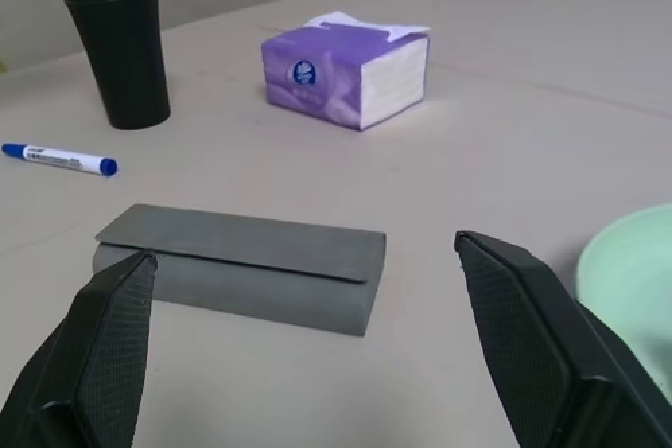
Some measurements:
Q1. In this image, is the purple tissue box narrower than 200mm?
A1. yes

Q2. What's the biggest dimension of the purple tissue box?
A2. 152mm end to end.

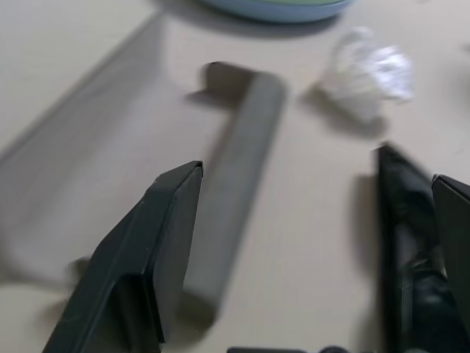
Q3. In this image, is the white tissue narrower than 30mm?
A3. no

